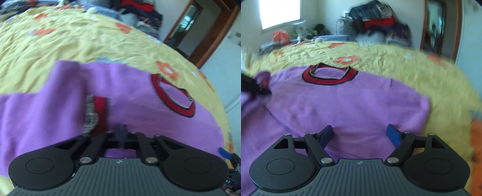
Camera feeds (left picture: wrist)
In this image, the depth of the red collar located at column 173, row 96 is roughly 27.3 centimeters.
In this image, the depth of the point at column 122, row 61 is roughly 28.8 centimeters.
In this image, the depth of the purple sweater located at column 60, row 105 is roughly 12.2 centimeters.
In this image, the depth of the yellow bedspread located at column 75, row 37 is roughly 27.4 centimeters.
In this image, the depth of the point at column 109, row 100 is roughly 19.0 centimeters.
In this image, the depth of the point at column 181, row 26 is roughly 281.6 centimeters.
